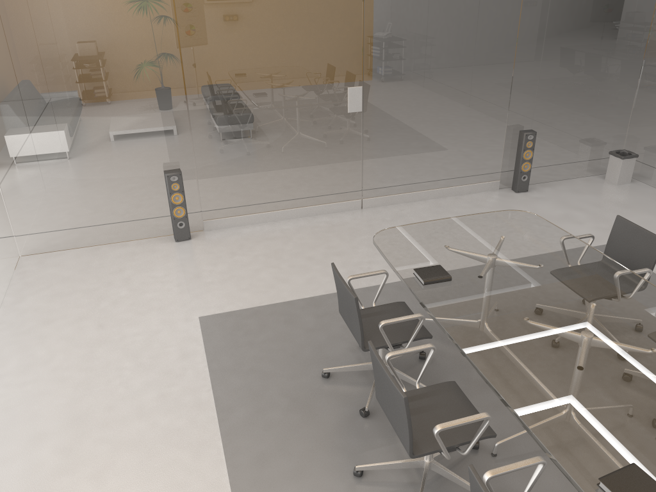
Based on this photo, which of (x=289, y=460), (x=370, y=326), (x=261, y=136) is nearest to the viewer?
(x=289, y=460)

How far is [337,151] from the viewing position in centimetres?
585

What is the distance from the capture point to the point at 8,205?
16.9 ft

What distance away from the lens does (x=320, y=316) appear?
172 inches

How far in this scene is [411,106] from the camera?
5885 millimetres

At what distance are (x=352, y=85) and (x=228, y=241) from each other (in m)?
1.97

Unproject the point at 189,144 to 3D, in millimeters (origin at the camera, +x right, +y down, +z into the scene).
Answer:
(-1315, -963, 5388)

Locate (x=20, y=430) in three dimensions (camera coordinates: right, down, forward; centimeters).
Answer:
(-182, 109, 337)

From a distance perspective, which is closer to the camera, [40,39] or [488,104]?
[40,39]

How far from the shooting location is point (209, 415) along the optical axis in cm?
346

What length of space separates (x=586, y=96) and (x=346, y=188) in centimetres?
298

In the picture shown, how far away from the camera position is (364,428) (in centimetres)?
333

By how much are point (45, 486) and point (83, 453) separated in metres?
0.25

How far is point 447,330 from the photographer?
2.96m

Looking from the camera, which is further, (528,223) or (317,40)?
(317,40)

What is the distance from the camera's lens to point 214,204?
571cm

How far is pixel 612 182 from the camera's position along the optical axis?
6775mm

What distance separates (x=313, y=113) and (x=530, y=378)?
3.71 meters

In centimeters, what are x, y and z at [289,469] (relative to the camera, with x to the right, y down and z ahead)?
(-21, 121, 307)

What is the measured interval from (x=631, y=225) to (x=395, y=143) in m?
2.68

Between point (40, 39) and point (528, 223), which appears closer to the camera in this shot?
point (528, 223)

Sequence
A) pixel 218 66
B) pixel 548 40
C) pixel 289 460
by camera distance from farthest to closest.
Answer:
pixel 548 40 → pixel 218 66 → pixel 289 460

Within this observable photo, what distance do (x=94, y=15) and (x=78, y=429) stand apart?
3.31 m
